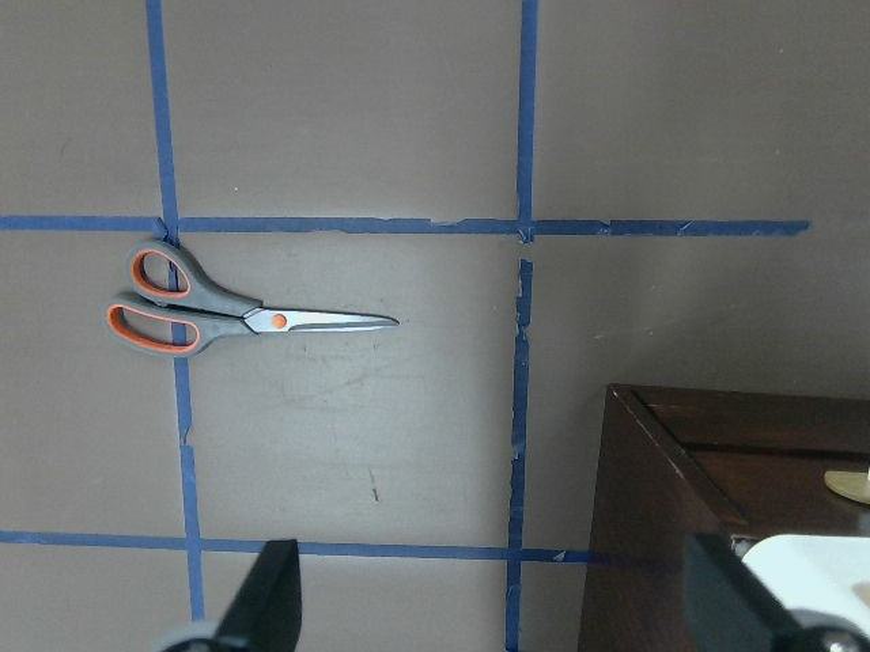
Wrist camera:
How far is it, along the gripper's heading, from the fingertips to the scissors? No need to be exact. Write numbers in words.
Answer:
twenty-nine centimetres
On which side, left or right, of the fingers is the scissors?
Answer:
left
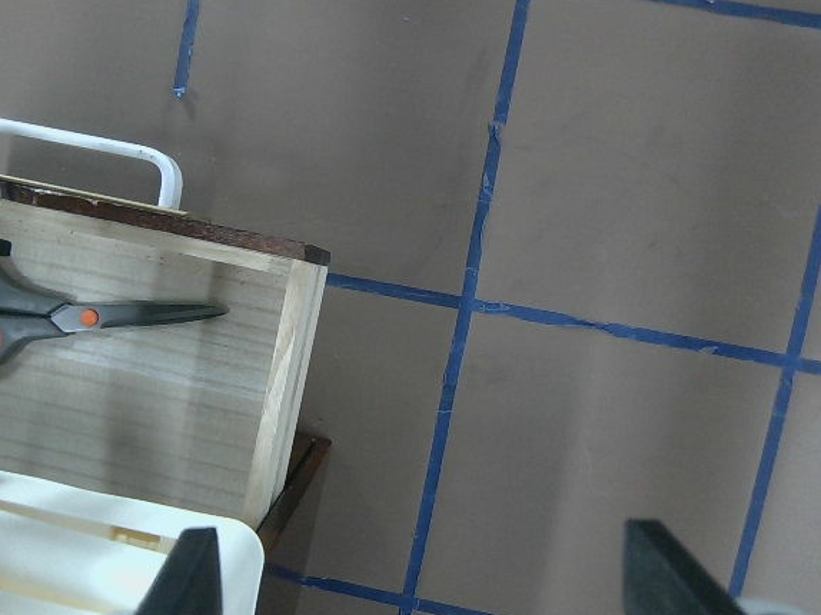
How far is it, along the gripper's heading, from the fingertips to the white bar handle? No need to be exact. Write numbers in words.
Answer:
twenty-one centimetres
On which side, left or right, of the fingers is the white bar handle?
Answer:
left
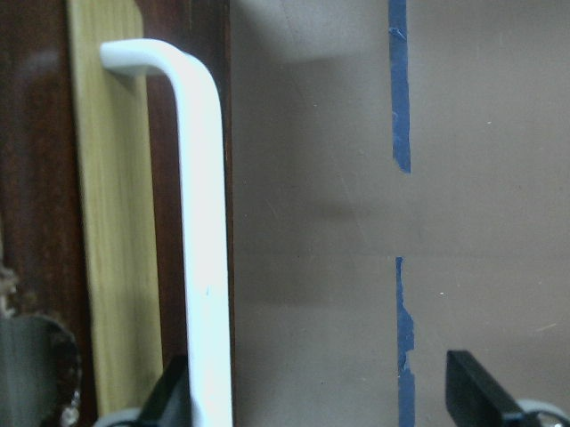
On which side, left or right, of the fingers is the white bar handle?
Answer:
left
